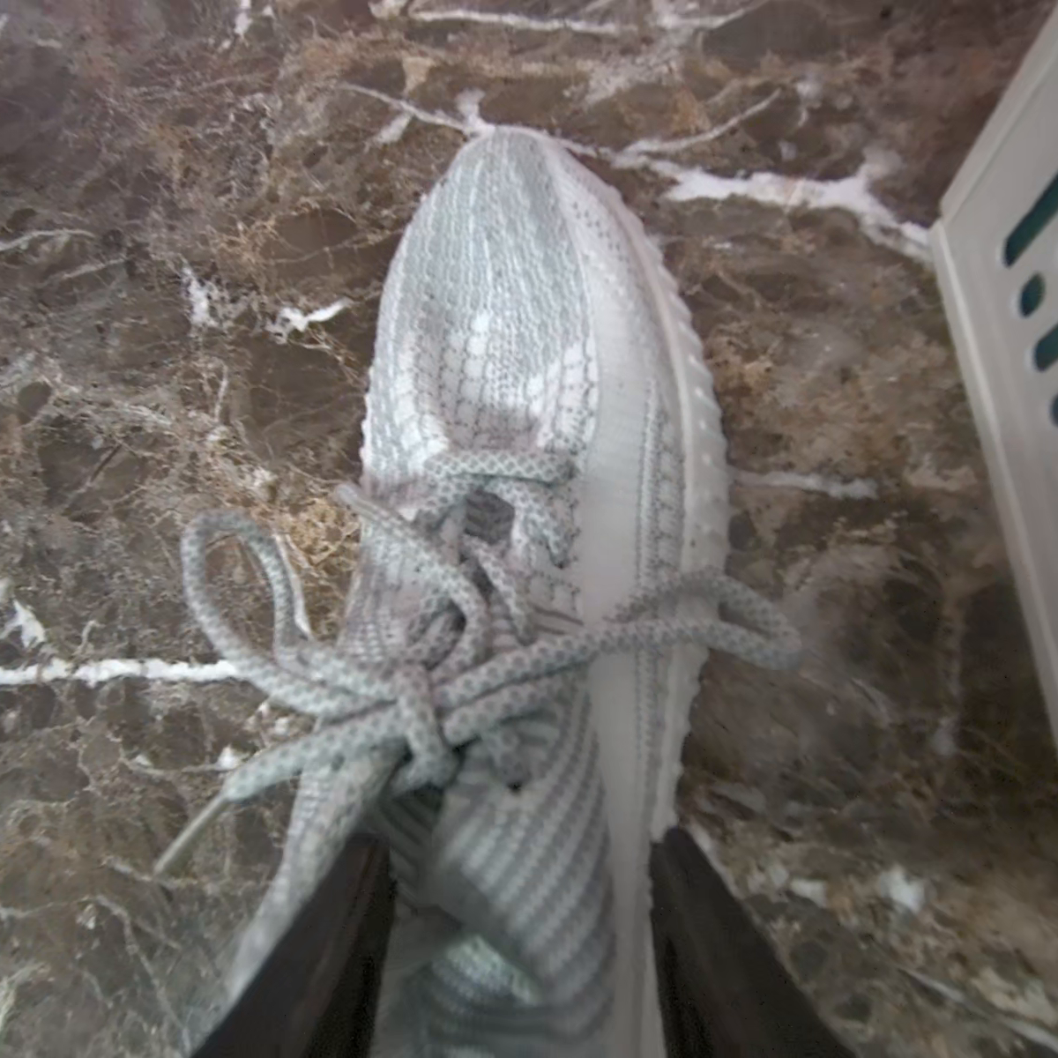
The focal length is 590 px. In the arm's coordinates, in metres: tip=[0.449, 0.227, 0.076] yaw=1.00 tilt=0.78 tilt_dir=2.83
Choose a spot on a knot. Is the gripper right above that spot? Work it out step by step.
Knot: pixel (430, 769)
Spot straight below the gripper: (513, 868)
Offset right in the picture ≈ -0.011 m
Offset up in the picture ≈ 0.014 m
Picture right, in the arm's axes = (cos(yaw), sin(yaw)) = (cos(1.00), sin(1.00)) = (0.540, 0.841)
Picture up, in the arm's axes = (-sin(yaw), cos(yaw)) = (-0.841, 0.540)
Move = offset right × picture right + offset up × picture up = -0.011 × (0.540, 0.841) + 0.014 × (-0.841, 0.540) = (-0.018, -0.002) m
Goal = tip + move = (0.449, 0.227) + (-0.018, -0.002) = (0.431, 0.225) m
Length of the move = √((-0.018)² + (-0.002)²) = 0.018 m
Lined up (within 0.02 m)? 0.018 < 0.02, so yes
